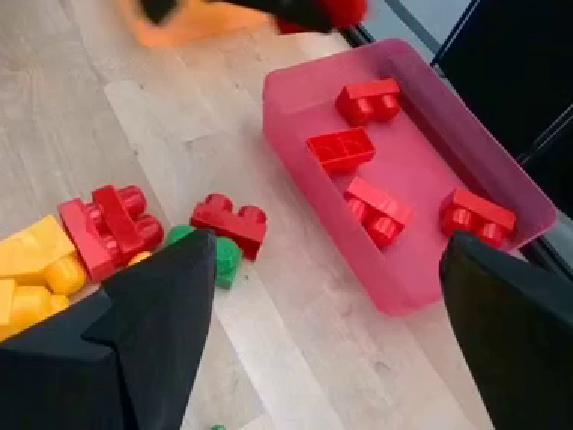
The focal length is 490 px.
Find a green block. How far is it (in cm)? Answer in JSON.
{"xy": [229, 251], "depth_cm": 38.8}
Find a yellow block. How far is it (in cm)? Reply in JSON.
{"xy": [32, 257], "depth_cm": 36.4}
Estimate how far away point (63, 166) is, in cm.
44.4
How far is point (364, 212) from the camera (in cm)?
44.8
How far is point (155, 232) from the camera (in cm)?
40.2
